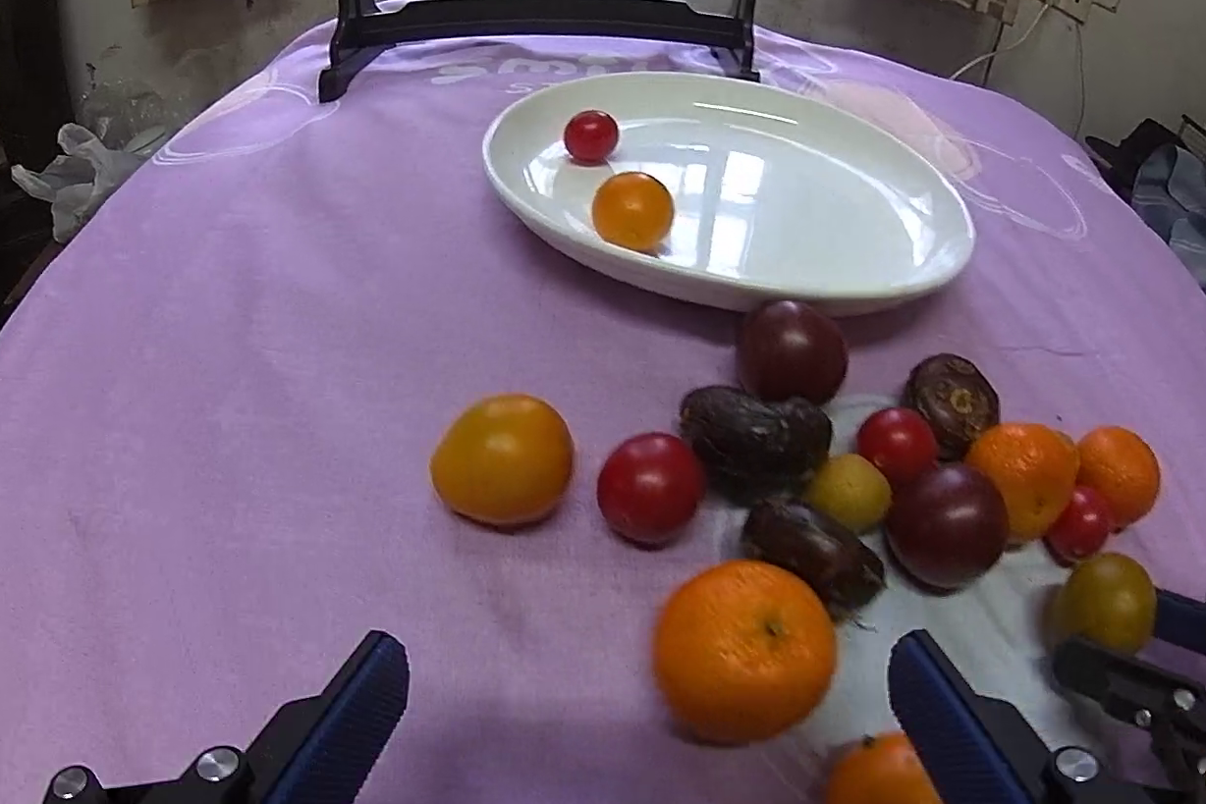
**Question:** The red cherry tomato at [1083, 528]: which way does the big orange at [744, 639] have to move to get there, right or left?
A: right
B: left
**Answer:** A

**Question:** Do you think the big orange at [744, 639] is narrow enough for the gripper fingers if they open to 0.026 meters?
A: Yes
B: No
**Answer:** B

